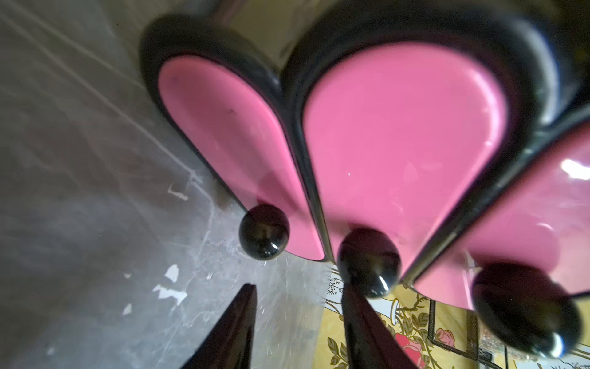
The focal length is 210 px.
Q: Depth to the spot at [307, 199], please. In metres, please.
A: ~0.101 m
Q: By what amount is the spot at [195, 168] deeper than the spot at [95, 134] in metres?
A: ~0.040 m
Q: Give me the depth of the spot at [413, 304]. In metres, please.
A: ~0.600 m
